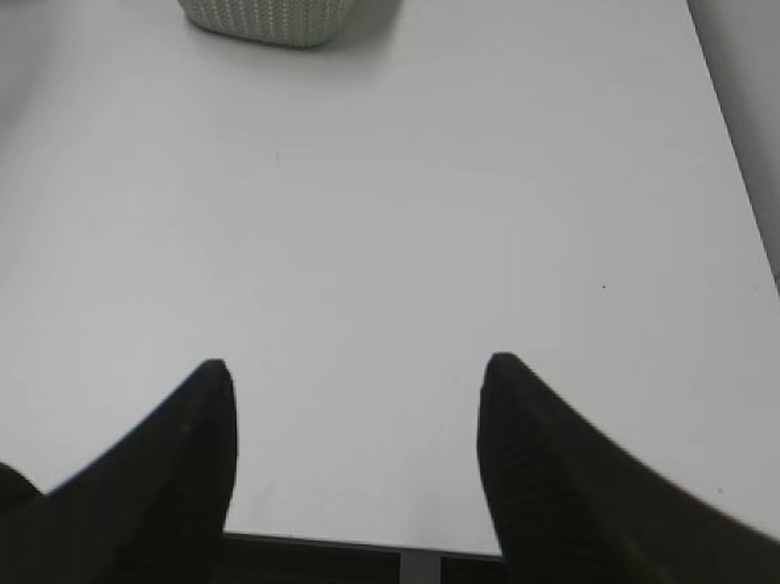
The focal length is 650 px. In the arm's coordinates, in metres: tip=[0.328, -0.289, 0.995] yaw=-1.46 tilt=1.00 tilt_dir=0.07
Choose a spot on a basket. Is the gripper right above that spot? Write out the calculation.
Basket: at (296, 12)
Where the gripper would land: (329, 581)
Gap right in the image ~ -0.027 m
Gap up in the image ~ 0.348 m
Image right, in the arm's axes = (cos(yaw), sin(yaw)) = (cos(-1.46), sin(-1.46)) = (0.111, -0.994)
Image up, in the arm's axes = (-sin(yaw), cos(yaw)) = (0.994, 0.111)
Move = gap right * image right + gap up * image up = -0.027 * (0.111, -0.994) + 0.348 * (0.994, 0.111) = (0.343, 0.065) m
Target = tip + move = (0.328, -0.289) + (0.343, 0.065) = (0.671, -0.224) m
Distance to move = sqrt(0.343**2 + 0.065**2) = 0.349 m
Lined up (within 0.02 m)? 0.349 >= 0.02, so no
